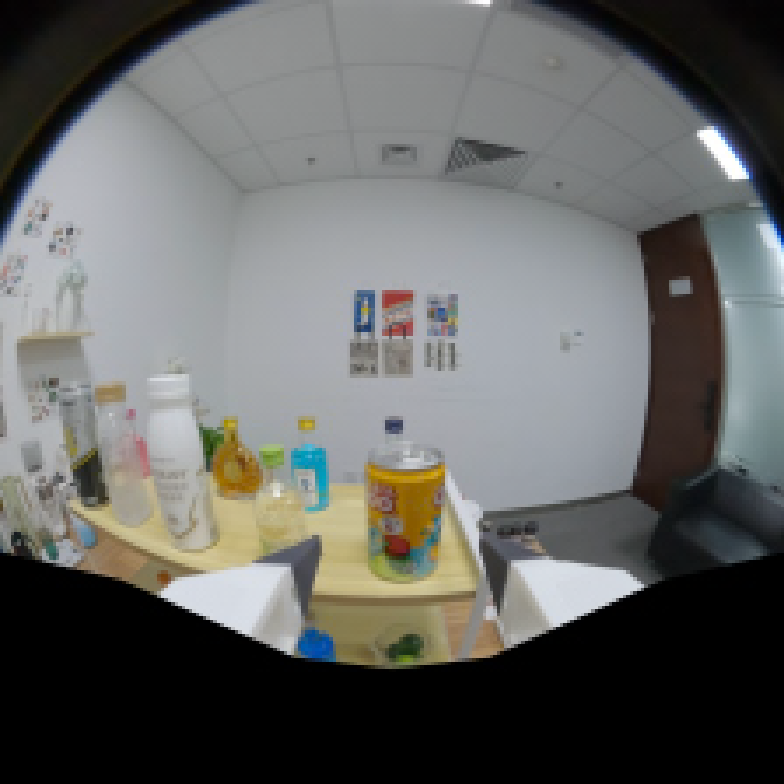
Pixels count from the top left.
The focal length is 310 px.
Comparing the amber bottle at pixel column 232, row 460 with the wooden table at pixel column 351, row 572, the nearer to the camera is the wooden table.
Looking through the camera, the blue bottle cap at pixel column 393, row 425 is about 0.300 m away.
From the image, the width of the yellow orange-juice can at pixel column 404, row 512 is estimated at 0.051 m.
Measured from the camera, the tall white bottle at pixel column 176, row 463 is 0.186 m away.
